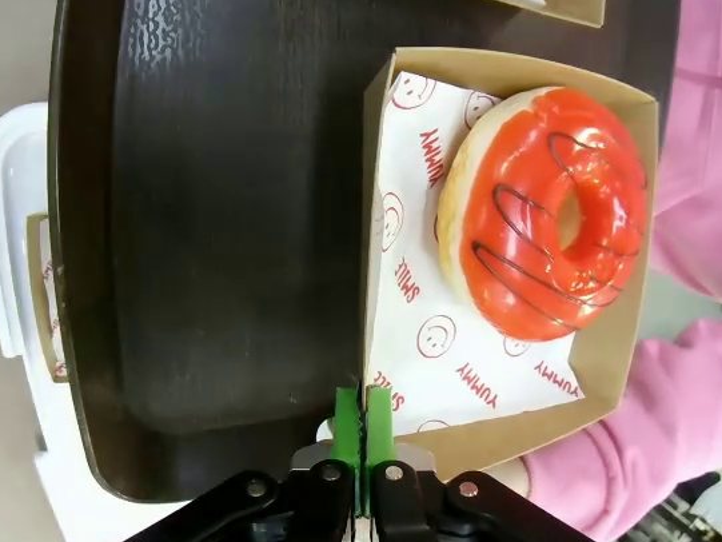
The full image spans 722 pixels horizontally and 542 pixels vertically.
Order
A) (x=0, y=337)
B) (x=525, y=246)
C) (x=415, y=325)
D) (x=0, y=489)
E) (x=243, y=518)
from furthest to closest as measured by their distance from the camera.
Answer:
(x=0, y=489) > (x=0, y=337) > (x=415, y=325) > (x=525, y=246) > (x=243, y=518)

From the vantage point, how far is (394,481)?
100 millimetres

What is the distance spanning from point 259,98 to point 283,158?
2.4 centimetres

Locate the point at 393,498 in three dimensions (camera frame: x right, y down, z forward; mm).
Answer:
(7, 48, 94)

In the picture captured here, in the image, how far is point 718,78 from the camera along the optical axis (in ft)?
0.994

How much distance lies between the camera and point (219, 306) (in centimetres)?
18.1

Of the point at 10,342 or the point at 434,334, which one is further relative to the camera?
the point at 10,342

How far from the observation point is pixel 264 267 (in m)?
0.185

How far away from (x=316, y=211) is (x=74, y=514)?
39.8cm

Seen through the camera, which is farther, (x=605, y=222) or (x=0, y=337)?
(x=0, y=337)

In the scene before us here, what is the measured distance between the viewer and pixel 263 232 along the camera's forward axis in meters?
0.180

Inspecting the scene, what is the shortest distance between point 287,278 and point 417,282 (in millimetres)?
54

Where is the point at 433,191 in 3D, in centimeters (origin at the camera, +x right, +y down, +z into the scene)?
(2.4, -2.7, 16.1)

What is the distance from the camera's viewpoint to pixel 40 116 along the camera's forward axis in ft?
0.820

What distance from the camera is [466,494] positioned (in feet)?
0.316

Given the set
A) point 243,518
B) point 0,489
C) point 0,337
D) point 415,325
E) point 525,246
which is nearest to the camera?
point 243,518

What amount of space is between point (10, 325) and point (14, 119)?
0.145 m

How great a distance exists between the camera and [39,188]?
0.903 feet

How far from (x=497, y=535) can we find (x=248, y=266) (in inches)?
5.18

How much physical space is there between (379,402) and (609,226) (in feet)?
0.349

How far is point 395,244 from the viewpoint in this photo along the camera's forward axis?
16.0 cm

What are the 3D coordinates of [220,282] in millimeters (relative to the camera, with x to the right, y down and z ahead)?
(-53, 4, 178)

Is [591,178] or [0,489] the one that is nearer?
[591,178]
